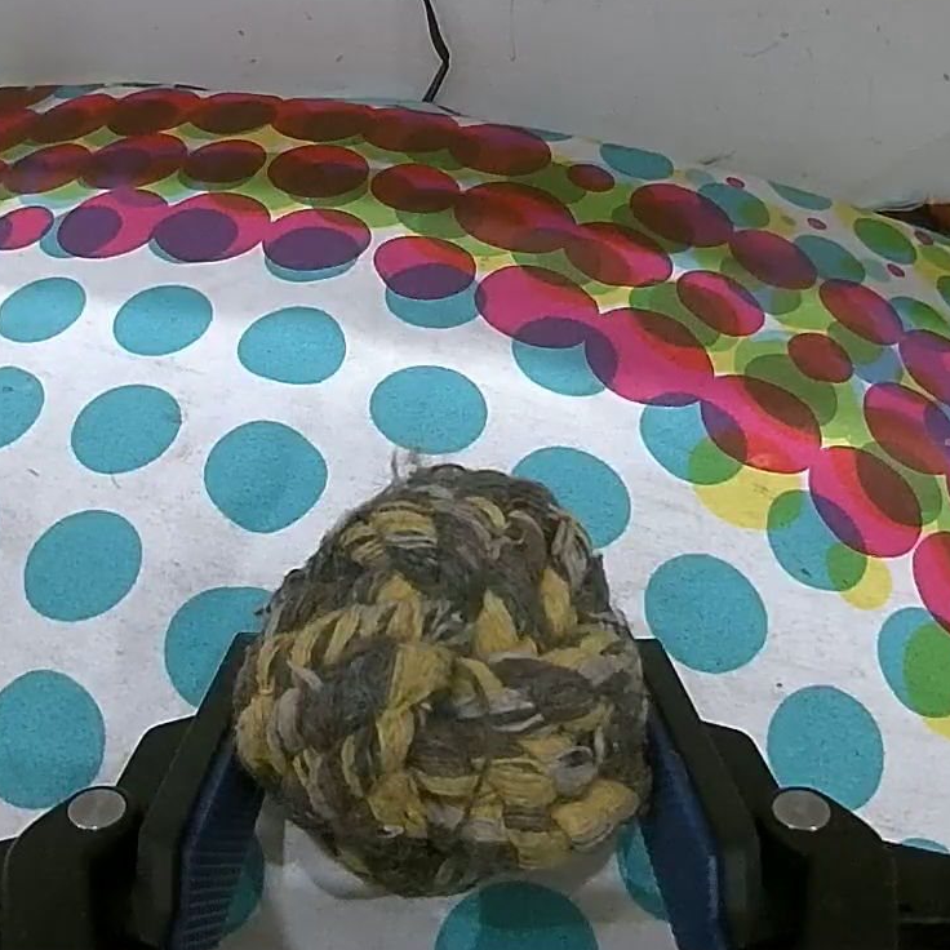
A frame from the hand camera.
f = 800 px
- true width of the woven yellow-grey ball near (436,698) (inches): 2
